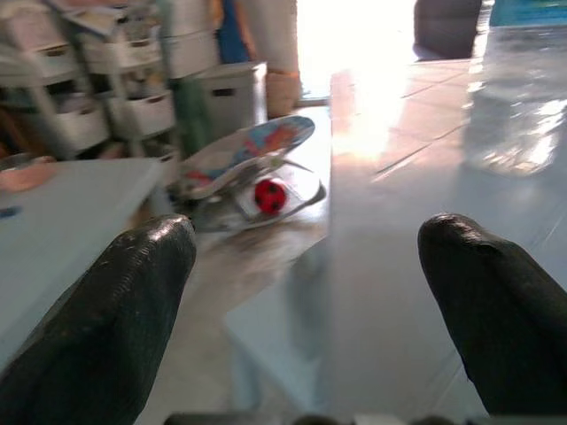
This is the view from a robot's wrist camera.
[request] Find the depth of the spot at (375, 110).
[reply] I'd estimate 41.3 centimetres.
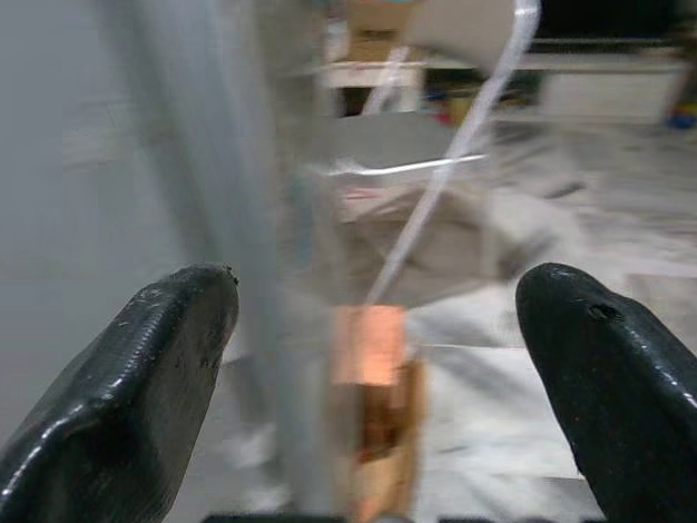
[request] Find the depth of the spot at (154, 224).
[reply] I'd estimate 22.2 centimetres.
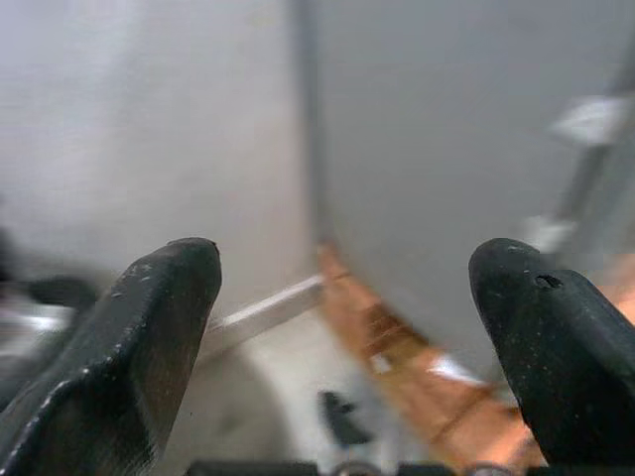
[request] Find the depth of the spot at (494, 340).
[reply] I'd estimate 9.1 centimetres.
